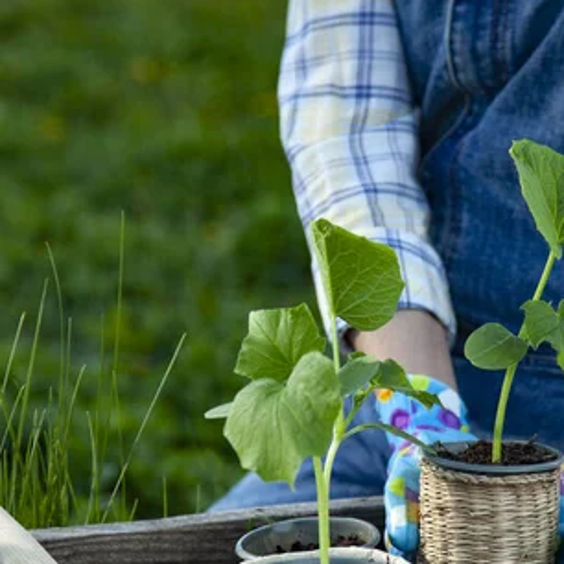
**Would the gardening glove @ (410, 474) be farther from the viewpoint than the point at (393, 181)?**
nope

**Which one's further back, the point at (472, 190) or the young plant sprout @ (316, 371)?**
the point at (472, 190)

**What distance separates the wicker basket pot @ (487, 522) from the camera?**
about 124.8 cm

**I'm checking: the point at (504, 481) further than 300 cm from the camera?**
nope

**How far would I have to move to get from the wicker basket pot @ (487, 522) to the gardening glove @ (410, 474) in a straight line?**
about 9.4 cm

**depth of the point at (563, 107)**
about 152.5 cm

